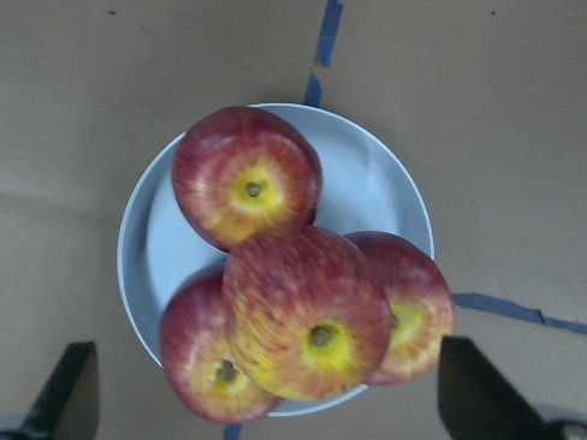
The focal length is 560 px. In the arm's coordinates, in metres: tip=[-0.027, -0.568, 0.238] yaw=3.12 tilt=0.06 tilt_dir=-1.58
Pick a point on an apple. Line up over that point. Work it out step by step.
Apple: at (312, 314)
Going straight down, the gripper lands at: (254, 282)
Offset right in the image ≈ 0.023 m
Offset up in the image ≈ -0.012 m
Image right, in the arm's axes = (cos(yaw), sin(yaw)) = (cos(3.12), sin(3.12)) = (-1.000, 0.022)
Image up, in the arm's axes = (-sin(yaw), cos(yaw)) = (-0.022, -1.000)
Move = offset right · image right + offset up · image up = 0.023 · (-1.000, 0.022) + (-0.012) · (-0.022, -1.000) = (-0.023, 0.013) m
Target = tip + move = (-0.027, -0.568) + (-0.023, 0.013) = (-0.050, -0.555) m
Length of the move = √((-0.023)² + 0.013²) = 0.026 m
Lined up before the move (within 0.02 m)? 0.026 ≥ 0.02, so no
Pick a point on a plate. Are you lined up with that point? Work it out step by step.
Plate: at (366, 178)
Going straight down, the gripper lands at: (254, 282)
Offset right in the image ≈ 0.074 m
Offset up in the image ≈ 0.034 m
Image right, in the arm's axes = (cos(yaw), sin(yaw)) = (cos(3.12), sin(3.12)) = (-1.000, 0.022)
Image up, in the arm's axes = (-sin(yaw), cos(yaw)) = (-0.022, -1.000)
Move = offset right · image right + offset up · image up = 0.074 · (-1.000, 0.022) + 0.034 · (-0.022, -1.000) = (-0.075, -0.032) m
Target = tip + move = (-0.027, -0.568) + (-0.075, -0.032) = (-0.102, -0.600) m
Length of the move = √((-0.075)² + (-0.032)²) = 0.082 m
Lined up (within 0.02 m)? 0.082 ≥ 0.02, so no
